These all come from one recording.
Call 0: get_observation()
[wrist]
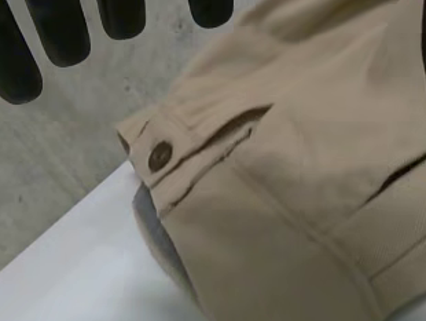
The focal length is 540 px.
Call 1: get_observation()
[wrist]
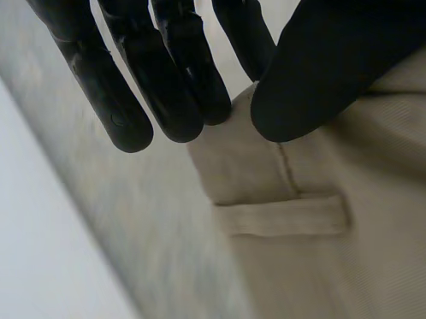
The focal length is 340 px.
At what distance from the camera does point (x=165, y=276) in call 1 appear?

0.503 m

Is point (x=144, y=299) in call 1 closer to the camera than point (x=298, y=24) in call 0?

nope

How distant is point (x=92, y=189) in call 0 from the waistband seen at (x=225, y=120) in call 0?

0.284 m

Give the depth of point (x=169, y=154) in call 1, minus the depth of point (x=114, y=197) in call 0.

0.091 m

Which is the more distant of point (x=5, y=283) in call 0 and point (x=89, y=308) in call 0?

point (x=5, y=283) in call 0

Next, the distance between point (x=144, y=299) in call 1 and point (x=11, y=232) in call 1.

0.236 m

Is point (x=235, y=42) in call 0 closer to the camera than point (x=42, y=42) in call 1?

yep

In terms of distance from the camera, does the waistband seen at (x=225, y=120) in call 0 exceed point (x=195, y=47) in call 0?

nope

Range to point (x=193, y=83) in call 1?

0.132 m

